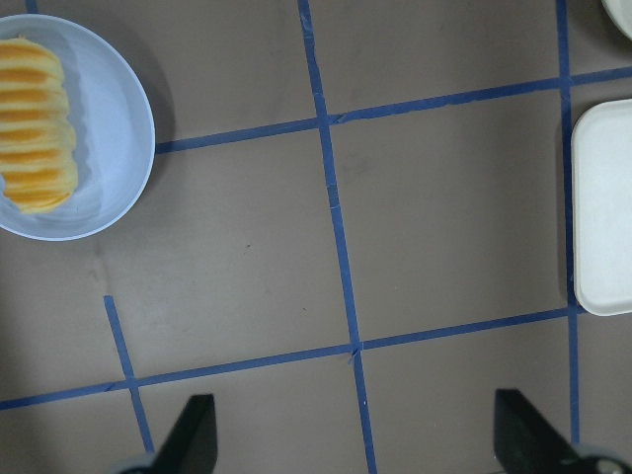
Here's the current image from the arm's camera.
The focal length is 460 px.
With respect to the fingers, the bread is located on the left.
The fingertips would draw even with the bread after a forward move of 247 millimeters.
In the gripper's frame, the bread sits relative to its pointing line, up or down, at 118 millimeters up.
